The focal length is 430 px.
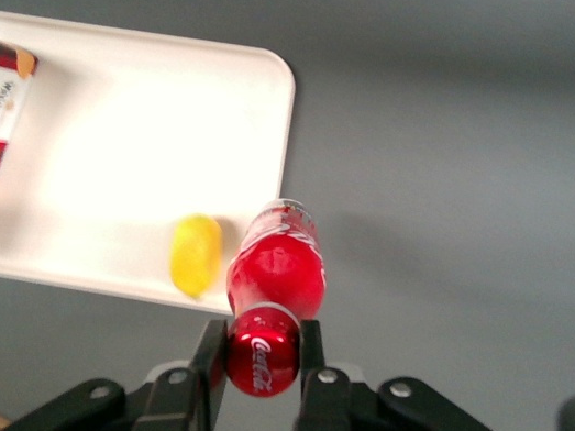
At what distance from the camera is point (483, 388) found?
459 millimetres

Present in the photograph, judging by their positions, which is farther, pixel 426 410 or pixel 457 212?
pixel 457 212

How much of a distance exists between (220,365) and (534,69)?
1.385 feet

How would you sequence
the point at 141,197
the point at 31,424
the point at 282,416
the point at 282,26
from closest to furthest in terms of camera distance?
the point at 31,424 → the point at 282,26 → the point at 141,197 → the point at 282,416

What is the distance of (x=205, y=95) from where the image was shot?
0.419 m

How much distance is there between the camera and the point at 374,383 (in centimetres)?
46.1

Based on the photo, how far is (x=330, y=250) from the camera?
1.444 feet

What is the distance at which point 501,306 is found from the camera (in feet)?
1.458

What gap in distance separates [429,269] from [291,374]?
0.334m

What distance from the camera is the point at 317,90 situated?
0.416 m

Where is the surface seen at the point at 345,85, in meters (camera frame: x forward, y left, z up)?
(0.414, -0.058, 0.129)

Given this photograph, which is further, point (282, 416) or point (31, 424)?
point (282, 416)

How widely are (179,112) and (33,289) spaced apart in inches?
9.87

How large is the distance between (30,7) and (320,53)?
29.4 cm

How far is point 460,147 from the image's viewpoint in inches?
16.55

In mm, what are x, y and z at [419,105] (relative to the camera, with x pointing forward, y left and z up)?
(415, -130, 110)

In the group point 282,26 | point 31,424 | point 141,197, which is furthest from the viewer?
point 141,197

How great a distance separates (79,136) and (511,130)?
437mm

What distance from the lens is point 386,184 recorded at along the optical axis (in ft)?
1.404

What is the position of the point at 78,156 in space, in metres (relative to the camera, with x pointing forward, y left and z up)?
(0.434, 0.217, 0.061)

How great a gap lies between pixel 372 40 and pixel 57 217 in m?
0.371

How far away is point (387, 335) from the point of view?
0.453m

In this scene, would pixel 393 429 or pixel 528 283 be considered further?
pixel 528 283
